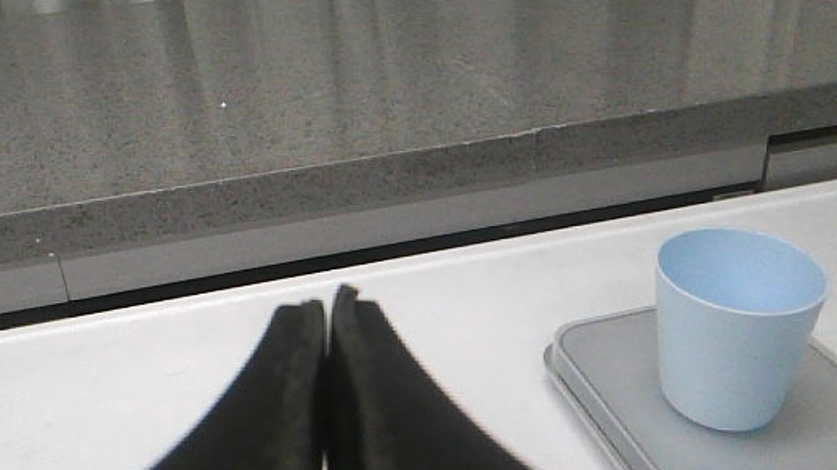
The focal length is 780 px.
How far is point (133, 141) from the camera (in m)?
0.663
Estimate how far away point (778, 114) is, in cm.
64.8
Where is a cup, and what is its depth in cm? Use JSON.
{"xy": [738, 294], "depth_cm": 42.1}
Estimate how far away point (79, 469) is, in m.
0.466
